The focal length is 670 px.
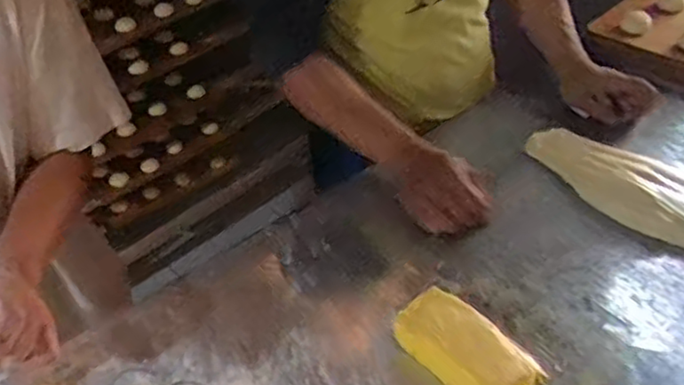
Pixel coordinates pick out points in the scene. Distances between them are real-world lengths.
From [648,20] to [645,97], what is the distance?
0.674 feet

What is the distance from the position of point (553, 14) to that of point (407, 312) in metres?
0.57

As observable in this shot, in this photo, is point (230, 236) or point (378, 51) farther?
point (230, 236)

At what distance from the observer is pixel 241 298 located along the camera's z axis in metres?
0.79

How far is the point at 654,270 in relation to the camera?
0.80 metres

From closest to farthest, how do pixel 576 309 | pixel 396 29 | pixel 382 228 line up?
pixel 576 309, pixel 382 228, pixel 396 29

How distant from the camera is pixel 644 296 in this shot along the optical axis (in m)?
0.77

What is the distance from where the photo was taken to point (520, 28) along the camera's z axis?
1.04 metres

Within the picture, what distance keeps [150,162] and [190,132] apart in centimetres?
14.8

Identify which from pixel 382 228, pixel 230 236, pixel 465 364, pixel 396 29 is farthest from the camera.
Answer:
pixel 230 236

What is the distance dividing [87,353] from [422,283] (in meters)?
0.39

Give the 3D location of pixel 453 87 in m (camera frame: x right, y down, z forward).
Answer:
(0.167, -0.159, 1.028)

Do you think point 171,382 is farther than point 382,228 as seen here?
No

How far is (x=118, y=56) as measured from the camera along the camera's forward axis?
166.3 centimetres

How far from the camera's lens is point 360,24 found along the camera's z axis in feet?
3.12

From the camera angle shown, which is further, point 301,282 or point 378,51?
point 378,51

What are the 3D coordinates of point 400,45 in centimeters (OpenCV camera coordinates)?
(8.3, -21.2, 97.5)

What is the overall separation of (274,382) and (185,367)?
10.0cm

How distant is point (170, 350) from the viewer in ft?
2.40

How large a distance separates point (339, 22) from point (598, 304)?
499 mm

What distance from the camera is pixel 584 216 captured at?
872 millimetres

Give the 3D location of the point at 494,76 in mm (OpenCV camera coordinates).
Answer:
(233, -178, 1049)

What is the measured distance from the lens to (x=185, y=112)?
186.5 cm
